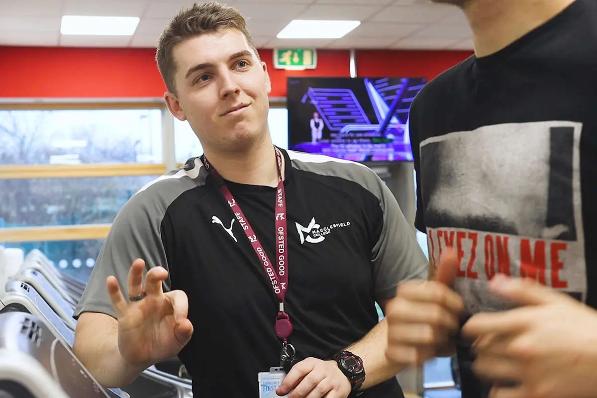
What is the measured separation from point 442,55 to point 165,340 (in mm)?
6224

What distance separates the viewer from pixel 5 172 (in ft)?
19.7

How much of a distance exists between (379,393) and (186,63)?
1.04 meters

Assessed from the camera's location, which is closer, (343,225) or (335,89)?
(343,225)

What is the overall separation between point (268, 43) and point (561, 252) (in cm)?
559

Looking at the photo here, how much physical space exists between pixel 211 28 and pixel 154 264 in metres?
0.67

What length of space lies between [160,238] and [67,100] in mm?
5001

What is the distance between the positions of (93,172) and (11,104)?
105cm

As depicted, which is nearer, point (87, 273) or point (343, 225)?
point (343, 225)

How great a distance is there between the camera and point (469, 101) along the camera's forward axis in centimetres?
105

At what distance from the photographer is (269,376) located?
1515 mm

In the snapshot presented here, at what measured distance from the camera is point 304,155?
1906 millimetres

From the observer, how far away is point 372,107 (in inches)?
246

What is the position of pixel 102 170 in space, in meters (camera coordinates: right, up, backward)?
(-1.97, 0.29, -6.17)

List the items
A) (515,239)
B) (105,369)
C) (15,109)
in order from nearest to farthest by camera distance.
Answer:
(515,239)
(105,369)
(15,109)

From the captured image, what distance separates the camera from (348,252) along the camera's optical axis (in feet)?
5.44

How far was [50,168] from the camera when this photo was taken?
19.9ft

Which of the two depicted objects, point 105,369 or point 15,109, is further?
point 15,109

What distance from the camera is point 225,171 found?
174cm

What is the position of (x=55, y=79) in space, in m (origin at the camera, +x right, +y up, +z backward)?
(-2.37, 1.16, -5.98)

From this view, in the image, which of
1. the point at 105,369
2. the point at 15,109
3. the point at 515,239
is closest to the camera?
the point at 515,239

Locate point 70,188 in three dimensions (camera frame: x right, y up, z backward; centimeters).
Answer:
(-231, 11, -620)

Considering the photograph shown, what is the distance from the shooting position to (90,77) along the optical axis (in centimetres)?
605
